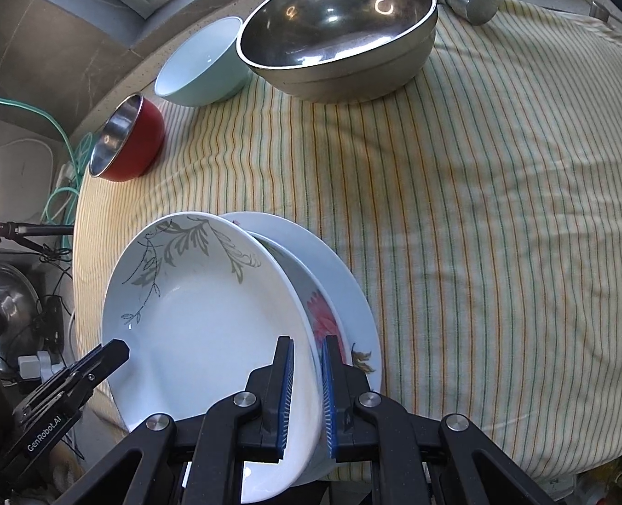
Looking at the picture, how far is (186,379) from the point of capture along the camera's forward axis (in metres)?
0.167

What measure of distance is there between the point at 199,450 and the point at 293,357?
60mm

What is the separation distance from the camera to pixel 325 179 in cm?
19.6

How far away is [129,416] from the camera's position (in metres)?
0.154

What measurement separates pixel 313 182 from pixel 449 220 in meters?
0.096

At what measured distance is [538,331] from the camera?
13.2 cm

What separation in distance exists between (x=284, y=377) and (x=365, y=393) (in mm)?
28

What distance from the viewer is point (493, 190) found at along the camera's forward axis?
0.511ft

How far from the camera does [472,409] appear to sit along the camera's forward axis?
5.54 inches

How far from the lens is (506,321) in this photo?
141 millimetres

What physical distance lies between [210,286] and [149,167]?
8.36 inches

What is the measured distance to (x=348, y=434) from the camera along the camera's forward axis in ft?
0.214

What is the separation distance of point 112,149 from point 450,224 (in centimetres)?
37.7

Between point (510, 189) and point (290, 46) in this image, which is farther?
point (290, 46)

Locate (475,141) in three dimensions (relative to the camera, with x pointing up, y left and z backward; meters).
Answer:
(0.078, -0.113, -0.162)

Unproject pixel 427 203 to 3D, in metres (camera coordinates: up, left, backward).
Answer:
(0.032, -0.075, -0.171)

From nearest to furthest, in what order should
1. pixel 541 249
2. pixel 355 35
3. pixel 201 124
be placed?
pixel 541 249
pixel 355 35
pixel 201 124

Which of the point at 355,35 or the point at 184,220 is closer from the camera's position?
the point at 184,220

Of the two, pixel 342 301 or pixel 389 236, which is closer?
pixel 342 301

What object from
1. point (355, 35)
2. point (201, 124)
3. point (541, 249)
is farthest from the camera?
point (201, 124)

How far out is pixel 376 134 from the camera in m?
0.188

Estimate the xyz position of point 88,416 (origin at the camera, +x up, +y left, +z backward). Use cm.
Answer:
(-30.5, 42.8, -35.0)

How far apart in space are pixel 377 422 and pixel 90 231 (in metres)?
0.443
